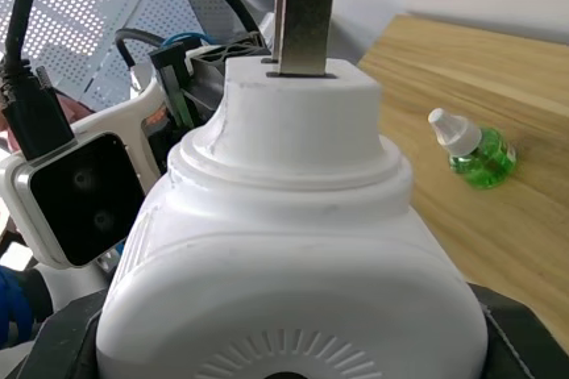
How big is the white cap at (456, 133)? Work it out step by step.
Physical size ≈ 4.4 cm
Opposite edges: (433, 110), (473, 150)
Size in pixels = √((473 - 433)² + (150 - 110)²) = 57 px
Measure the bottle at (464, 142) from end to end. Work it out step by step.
Physical size ≈ 7.8 cm
Opposite edges: (430, 116), (507, 175)
Size in pixels = √((507 - 430)² + (175 - 116)²) = 97 px
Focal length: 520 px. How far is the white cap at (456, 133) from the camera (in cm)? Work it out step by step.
Distance = focal length × physical size / size in pixels = 520 × 4.4 / 57 = 40.1 cm
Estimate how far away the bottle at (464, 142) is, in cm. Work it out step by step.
Distance = focal length × physical size / size in pixels = 520 × 7.8 / 97 = 41.8 cm
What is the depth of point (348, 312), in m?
0.07
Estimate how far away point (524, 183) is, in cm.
38.7
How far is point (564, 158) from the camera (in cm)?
37.0
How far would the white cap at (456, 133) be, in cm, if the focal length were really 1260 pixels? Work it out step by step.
Distance = focal length × physical size / size in pixels = 1260 × 4.4 / 57 = 97.3 cm
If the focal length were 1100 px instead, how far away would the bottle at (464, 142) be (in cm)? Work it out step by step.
Distance = focal length × physical size / size in pixels = 1100 × 7.8 / 97 = 88.5 cm
